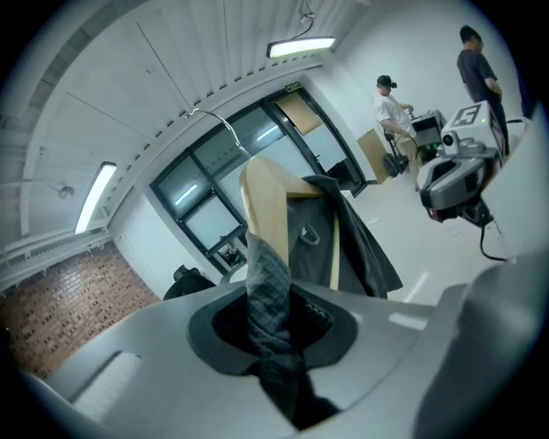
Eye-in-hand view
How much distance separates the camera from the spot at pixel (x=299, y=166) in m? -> 2.26 metres.
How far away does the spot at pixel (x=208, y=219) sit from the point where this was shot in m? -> 2.13 metres.
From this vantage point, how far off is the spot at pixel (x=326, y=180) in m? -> 0.16 metres.
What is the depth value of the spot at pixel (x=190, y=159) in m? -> 1.96 metres.
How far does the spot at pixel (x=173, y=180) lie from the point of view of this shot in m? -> 1.98 metres.
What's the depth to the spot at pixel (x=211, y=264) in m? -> 2.15 metres.
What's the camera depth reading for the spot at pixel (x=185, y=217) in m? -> 2.04 metres.
